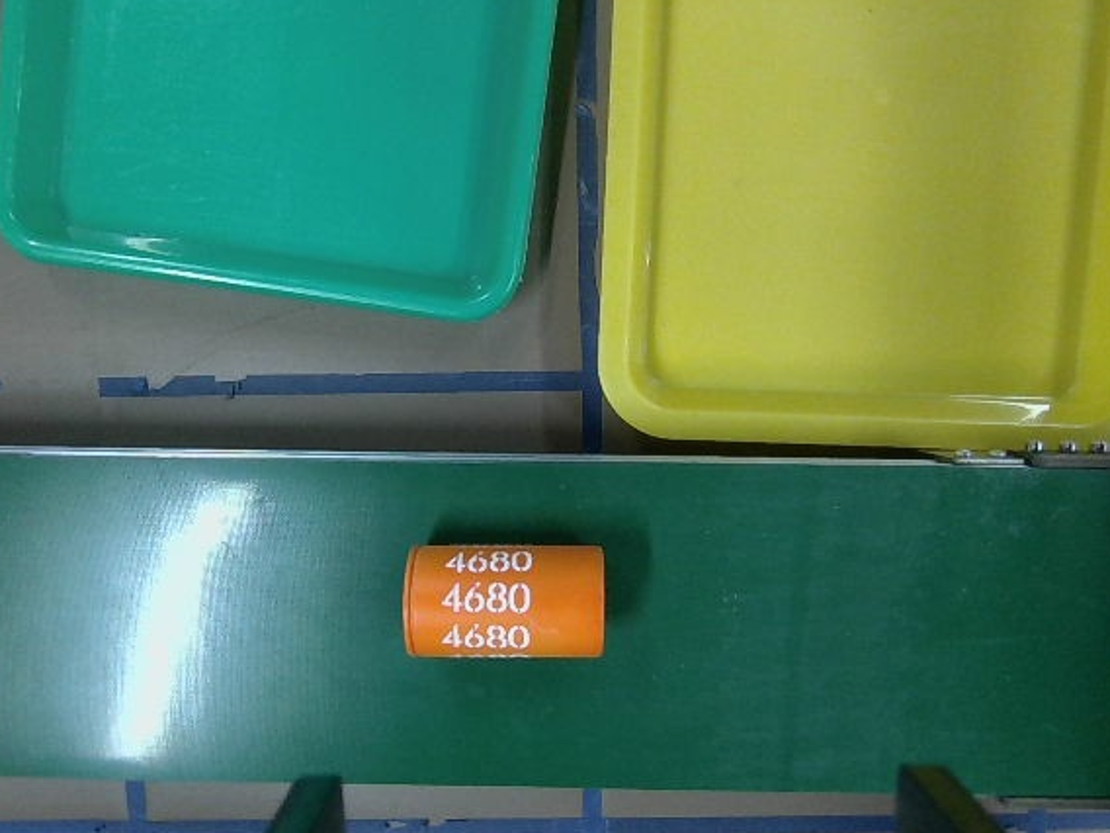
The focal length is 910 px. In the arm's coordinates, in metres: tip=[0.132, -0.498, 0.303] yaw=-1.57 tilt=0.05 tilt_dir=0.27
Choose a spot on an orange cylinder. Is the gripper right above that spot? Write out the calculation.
Orange cylinder: pixel (479, 601)
Going straight down, the gripper lands at: (585, 573)
Error right in the image ≈ -0.043 m
Error up in the image ≈ -0.009 m
Image right, in the arm's axes = (cos(yaw), sin(yaw)) = (cos(-1.57), sin(-1.57)) = (0.001, -1.000)
Image up, in the arm's axes = (-sin(yaw), cos(yaw)) = (1.000, 0.001)
Move = error right × image right + error up × image up = -0.043 × (0.001, -1.000) + (-0.009) × (1.000, 0.001) = (-0.009, 0.043) m
New position = tip + move = (0.132, -0.498) + (-0.009, 0.043) = (0.123, -0.455) m
Length of the move = √((-0.009)² + 0.043²) = 0.044 m
Lined up (within 0.02 m)? 0.044 ≥ 0.02, so no
